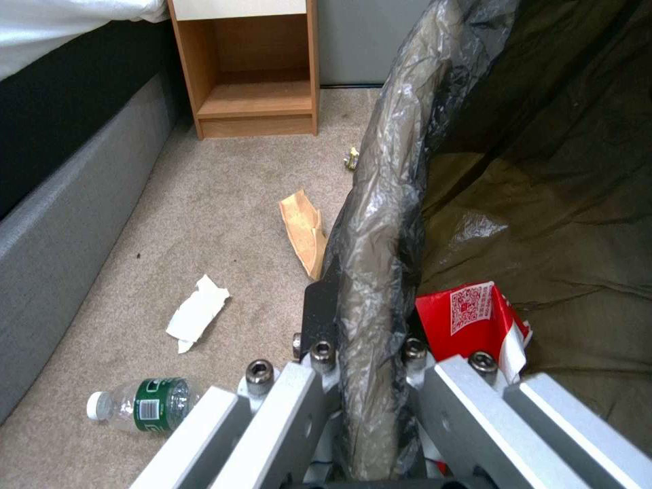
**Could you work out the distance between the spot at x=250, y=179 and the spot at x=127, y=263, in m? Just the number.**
0.319

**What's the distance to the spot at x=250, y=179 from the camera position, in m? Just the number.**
0.859

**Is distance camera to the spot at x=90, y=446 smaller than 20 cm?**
no

